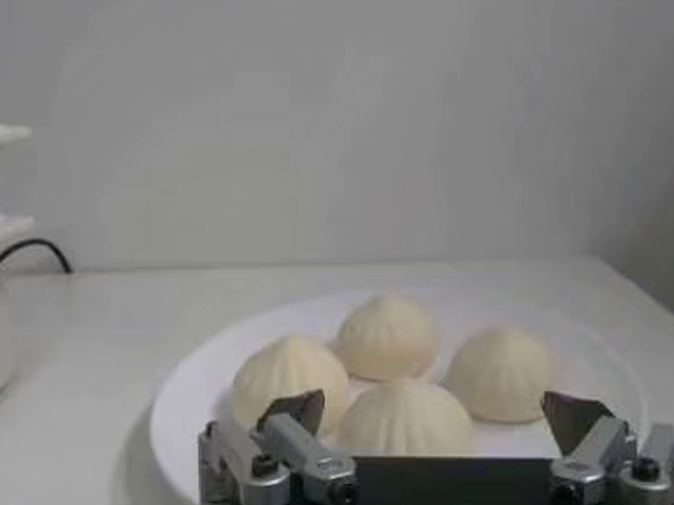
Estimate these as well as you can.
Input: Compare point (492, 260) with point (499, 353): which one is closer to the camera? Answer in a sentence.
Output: In this photo, of point (492, 260) and point (499, 353), the one closer to the camera is point (499, 353).
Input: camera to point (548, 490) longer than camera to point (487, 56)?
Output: no
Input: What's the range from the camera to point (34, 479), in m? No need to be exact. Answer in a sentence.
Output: Point (34, 479) has a depth from the camera of 0.36 meters.
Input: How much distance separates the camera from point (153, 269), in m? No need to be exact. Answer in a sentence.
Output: From the lens, point (153, 269) is about 0.73 meters away.
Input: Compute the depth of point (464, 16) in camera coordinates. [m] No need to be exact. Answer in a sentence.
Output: From where the picture was taken, point (464, 16) is about 0.63 meters away.
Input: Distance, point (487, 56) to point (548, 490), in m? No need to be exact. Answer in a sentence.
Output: The actual distance between point (487, 56) and point (548, 490) is close to 0.59 meters.
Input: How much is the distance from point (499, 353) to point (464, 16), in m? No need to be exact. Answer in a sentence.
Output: Point (499, 353) and point (464, 16) are 0.43 meters apart.
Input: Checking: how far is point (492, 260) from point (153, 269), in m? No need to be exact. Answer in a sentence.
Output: The actual distance between point (492, 260) and point (153, 269) is close to 0.42 meters.
